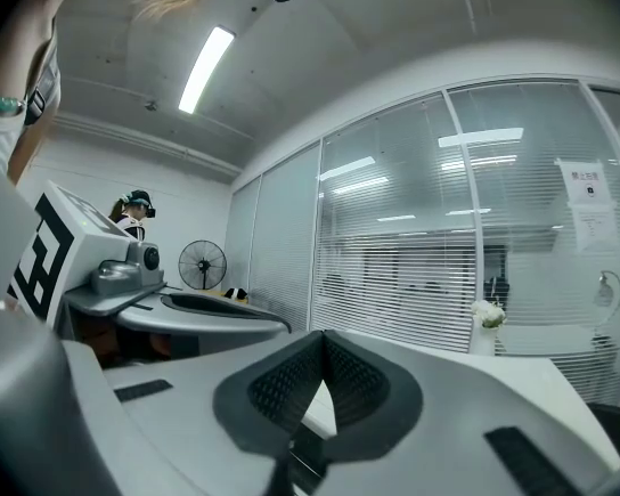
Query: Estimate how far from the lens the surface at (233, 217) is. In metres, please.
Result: 2.776m from the camera.
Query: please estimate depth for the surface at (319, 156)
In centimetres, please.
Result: Its depth is about 144.6cm.
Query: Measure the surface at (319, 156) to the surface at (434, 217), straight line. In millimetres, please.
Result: It's about 1117mm.
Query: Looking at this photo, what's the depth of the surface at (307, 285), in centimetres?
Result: The depth is 133.4cm.
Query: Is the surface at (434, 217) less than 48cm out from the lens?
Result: Nope
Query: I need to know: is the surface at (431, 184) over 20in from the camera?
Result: Yep
